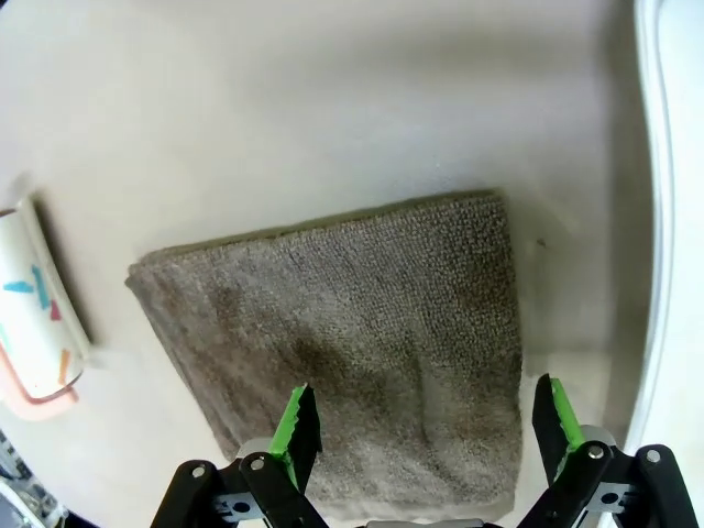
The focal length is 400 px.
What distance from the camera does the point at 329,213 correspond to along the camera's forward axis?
0.141 m

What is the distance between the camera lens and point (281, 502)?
0.248 feet

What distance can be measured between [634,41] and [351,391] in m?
0.169

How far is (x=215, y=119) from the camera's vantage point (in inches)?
5.45

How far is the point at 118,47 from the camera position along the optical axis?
13.6 cm

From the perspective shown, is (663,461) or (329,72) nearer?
(663,461)

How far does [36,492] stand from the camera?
4.460 ft

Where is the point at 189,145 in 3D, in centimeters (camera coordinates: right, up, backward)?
(-6.2, 5.2, -14.6)

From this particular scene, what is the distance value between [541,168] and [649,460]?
91 mm

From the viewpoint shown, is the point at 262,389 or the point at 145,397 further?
the point at 145,397

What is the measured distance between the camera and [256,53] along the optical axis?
124mm

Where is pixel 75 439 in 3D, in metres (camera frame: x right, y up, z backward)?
(-0.262, -0.158, -0.304)

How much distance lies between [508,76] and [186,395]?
216 mm

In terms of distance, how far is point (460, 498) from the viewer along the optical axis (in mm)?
165

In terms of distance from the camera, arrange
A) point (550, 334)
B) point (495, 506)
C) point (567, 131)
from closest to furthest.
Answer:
point (567, 131) → point (550, 334) → point (495, 506)

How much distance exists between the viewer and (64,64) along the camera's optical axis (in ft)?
0.479

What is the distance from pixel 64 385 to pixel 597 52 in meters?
0.288

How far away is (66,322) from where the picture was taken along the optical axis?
0.194m

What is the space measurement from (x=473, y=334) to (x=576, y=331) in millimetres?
41

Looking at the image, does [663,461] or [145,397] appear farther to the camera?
[145,397]

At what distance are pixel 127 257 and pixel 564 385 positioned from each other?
0.208m

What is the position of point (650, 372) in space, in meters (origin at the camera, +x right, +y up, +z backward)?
(0.101, -0.032, -0.104)

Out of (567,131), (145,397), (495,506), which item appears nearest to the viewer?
(567,131)
